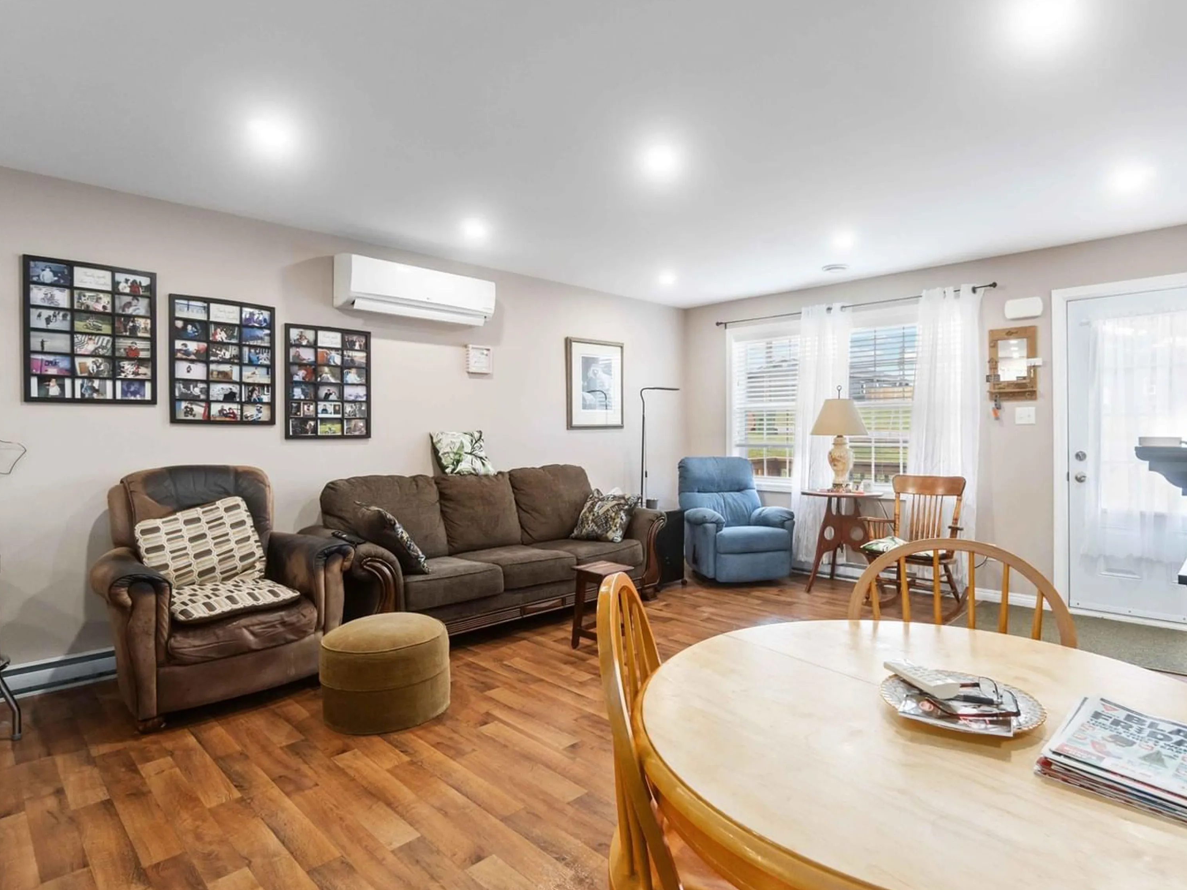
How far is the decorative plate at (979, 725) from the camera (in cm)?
111.4
